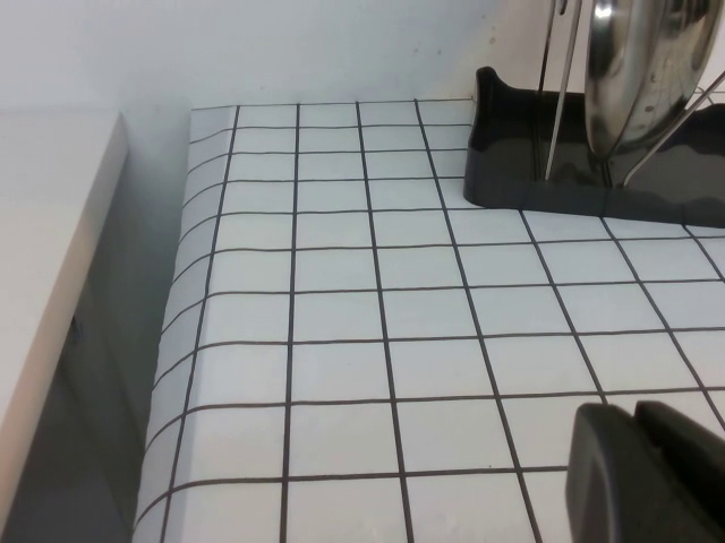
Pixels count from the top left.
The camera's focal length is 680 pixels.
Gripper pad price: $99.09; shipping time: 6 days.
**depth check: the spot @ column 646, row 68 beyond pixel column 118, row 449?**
No.

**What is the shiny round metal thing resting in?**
A black rack

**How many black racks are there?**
One

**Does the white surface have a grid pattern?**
Yes, dark grid lines

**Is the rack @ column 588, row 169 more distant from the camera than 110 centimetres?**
No.

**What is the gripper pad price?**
The gripper pad price is $99.09.

